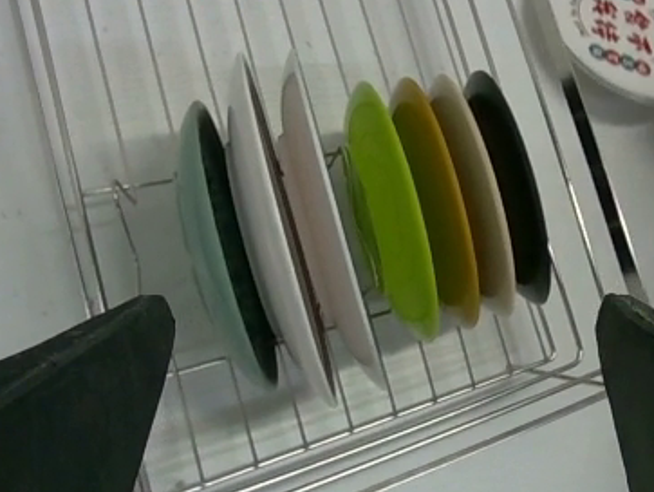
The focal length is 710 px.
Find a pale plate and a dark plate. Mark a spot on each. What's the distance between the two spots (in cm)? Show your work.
Pale plate: pixel (271, 245), depth ≈ 28.6 cm
Dark plate: pixel (485, 96), depth ≈ 41.0 cm
Difference in the image plane ≈ 13.0 cm
Depth difference = 41.0 - 28.6 = 12.4 cm
Distance = √(difference in the image plane² + depth difference²) = √(13.0² + 12.4²) = 18.0 cm
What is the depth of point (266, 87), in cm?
46.8
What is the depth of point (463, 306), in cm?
36.5
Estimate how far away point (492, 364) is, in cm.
49.3
